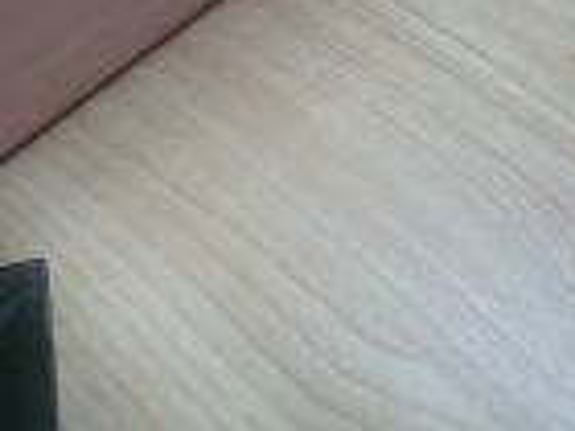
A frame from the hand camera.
[request] Could you estimate how far the point at (556, 18) is from the camera (cm)?
[reply] 25.5
[request] Depth to the point at (367, 424), please. In cm, please.
[reply] 19.0
[request] Determine whether the point at (355, 219) or the point at (310, 55) is closer to the camera.
[reply] point at (355, 219)
[request] Checking: how far is the point at (137, 186) from my camera right now (cm)?
[reply] 25.6
[request] what is distance between the point at (47, 149) and the point at (355, 219)
In cm, please.
[reply] 10.5
[request] Can you tell if the point at (47, 149) is more than 20cm away from the camera?
[reply] Yes.
[request] If I'm looking through this camera, how far away is the point at (125, 293) (cm)?
[reply] 23.3
